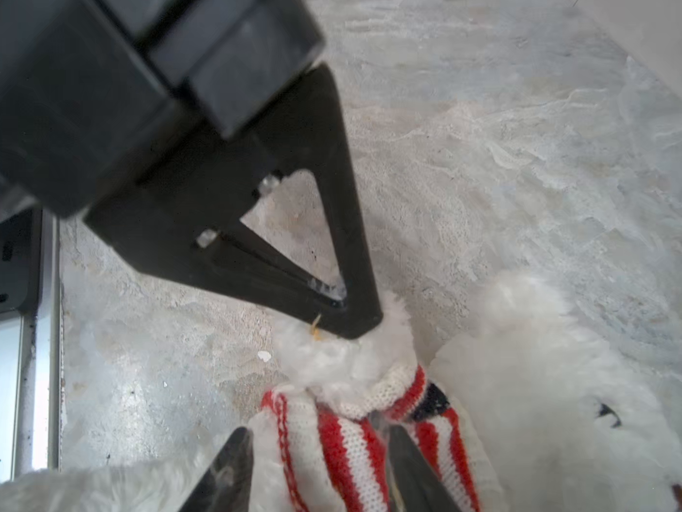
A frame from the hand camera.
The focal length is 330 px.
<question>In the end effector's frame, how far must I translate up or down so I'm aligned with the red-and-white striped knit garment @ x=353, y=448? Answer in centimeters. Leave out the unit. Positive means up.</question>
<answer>-2.0</answer>
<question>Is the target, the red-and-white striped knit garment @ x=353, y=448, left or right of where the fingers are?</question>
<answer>right</answer>
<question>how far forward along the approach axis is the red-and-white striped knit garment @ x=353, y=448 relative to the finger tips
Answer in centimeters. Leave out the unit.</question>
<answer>1.3</answer>
